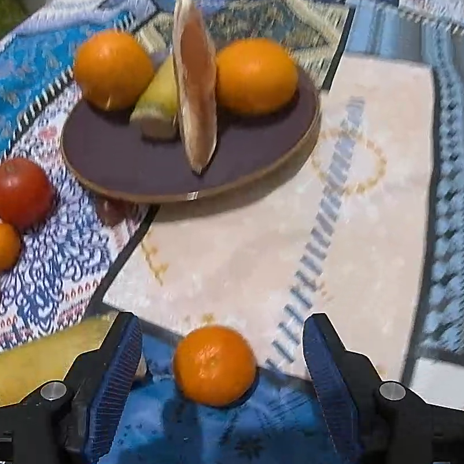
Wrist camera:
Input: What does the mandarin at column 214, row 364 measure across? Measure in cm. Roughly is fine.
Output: It measures about 4 cm.
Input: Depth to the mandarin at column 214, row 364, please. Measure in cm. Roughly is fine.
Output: About 14 cm.
